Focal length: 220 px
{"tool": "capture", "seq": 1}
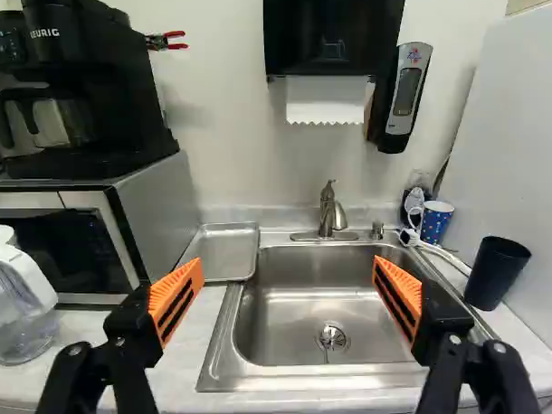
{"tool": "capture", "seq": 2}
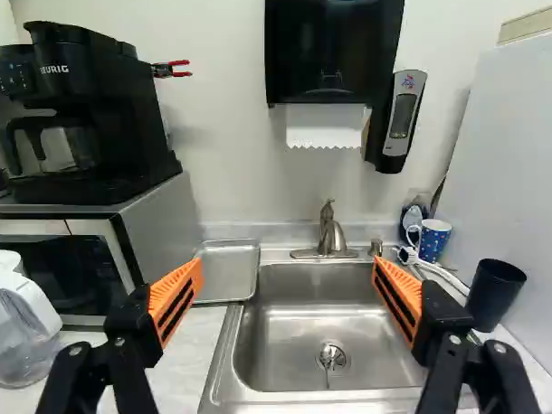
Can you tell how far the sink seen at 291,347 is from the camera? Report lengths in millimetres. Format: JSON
{"value_mm": 561}
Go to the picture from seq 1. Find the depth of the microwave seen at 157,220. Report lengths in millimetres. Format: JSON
{"value_mm": 563}
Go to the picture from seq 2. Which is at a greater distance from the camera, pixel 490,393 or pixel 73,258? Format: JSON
{"value": "pixel 73,258"}
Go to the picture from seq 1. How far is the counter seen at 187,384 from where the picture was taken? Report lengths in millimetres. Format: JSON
{"value_mm": 388}
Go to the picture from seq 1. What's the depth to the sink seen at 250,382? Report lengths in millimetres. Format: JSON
{"value_mm": 385}
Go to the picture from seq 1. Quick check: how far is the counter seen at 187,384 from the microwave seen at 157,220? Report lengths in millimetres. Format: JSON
{"value_mm": 368}
